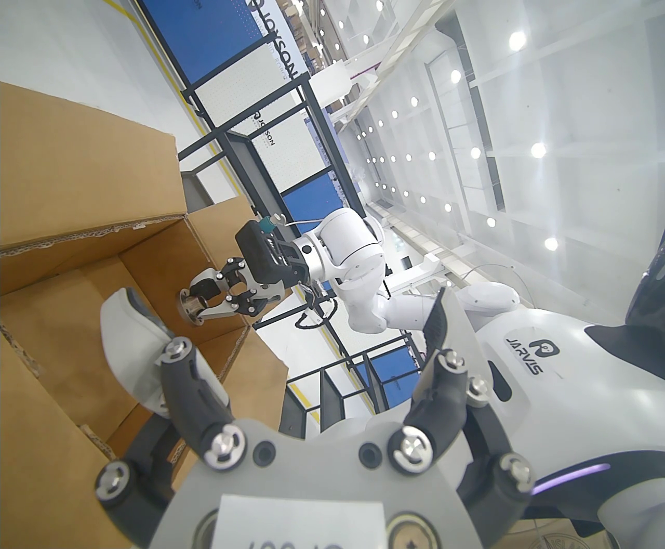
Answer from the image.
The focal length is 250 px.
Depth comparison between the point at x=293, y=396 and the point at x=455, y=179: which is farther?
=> The point at x=455, y=179, by depth.
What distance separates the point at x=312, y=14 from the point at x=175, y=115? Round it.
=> Around 4.8 m.
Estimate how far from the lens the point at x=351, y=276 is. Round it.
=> Maybe 0.4 m.
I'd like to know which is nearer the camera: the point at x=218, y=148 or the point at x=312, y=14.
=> Pretty sure it's the point at x=218, y=148.
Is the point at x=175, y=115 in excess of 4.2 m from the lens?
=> no
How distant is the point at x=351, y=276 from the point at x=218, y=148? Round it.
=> Around 3.1 m, point to point.
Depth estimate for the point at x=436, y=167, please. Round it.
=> I'd say 5.9 m.
